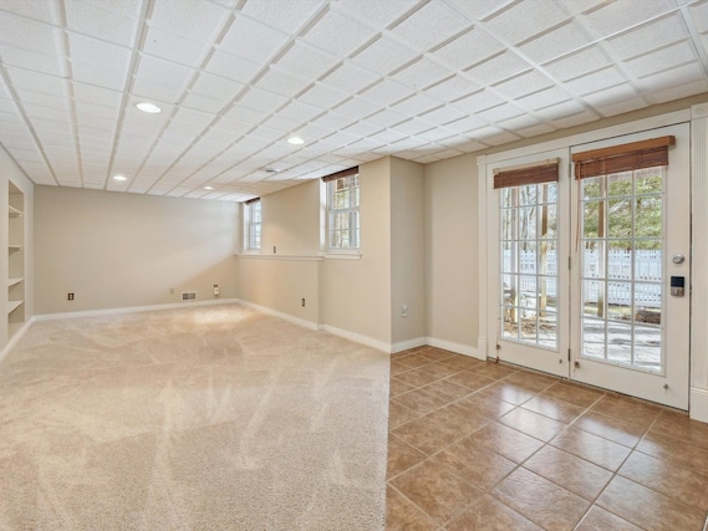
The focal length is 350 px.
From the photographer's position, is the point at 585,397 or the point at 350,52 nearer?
the point at 350,52

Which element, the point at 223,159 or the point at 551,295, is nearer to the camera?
the point at 551,295

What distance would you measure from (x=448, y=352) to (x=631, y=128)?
2793 millimetres

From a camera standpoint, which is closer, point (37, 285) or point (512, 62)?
point (512, 62)

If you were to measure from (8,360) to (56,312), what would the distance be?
9.07 feet

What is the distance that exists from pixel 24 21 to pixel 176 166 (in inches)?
120

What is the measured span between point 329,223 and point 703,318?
4.29m

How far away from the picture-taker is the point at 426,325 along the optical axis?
179 inches

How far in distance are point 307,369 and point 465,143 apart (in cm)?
286

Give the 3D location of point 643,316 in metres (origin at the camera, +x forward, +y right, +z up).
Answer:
(2.83, 2.34, -0.41)

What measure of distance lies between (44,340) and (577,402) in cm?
625

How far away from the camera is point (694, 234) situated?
8.41 ft

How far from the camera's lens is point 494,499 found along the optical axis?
5.64 ft

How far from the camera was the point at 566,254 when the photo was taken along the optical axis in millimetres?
3252

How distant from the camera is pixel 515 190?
143 inches

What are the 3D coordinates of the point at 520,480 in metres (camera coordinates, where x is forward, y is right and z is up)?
(1.86, 0.89, -1.14)

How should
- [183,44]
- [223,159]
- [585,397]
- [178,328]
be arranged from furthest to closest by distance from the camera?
[178,328]
[223,159]
[585,397]
[183,44]

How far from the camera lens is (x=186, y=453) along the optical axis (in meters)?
2.06

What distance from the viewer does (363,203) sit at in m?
4.55

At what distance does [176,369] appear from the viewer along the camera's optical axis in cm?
352

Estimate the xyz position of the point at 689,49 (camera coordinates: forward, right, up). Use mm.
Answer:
(1980, 1898, 1224)

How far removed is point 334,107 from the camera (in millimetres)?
2773

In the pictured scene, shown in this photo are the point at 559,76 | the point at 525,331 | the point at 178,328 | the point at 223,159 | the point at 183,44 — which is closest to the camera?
the point at 183,44
